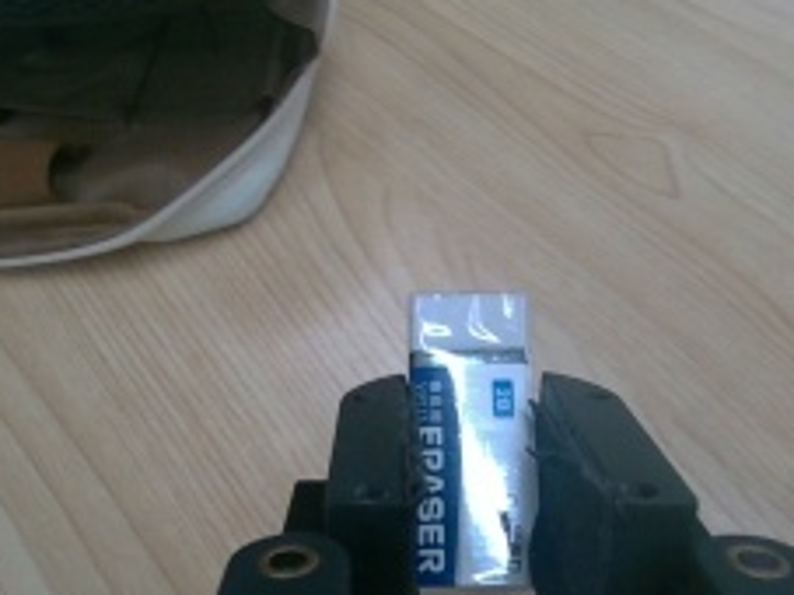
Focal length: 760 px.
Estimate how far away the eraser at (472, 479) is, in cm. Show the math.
Actual size ≈ 3.5 cm
Endpoints: (472, 295), (472, 586)
Size in the image = 586 - 295 = 291 px
Distance = focal length · actual size / size in the image = 760 · 3.5 / 291 = 9.1 cm
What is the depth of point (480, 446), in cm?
9.2
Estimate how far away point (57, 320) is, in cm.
19.8
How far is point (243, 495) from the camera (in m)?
0.17
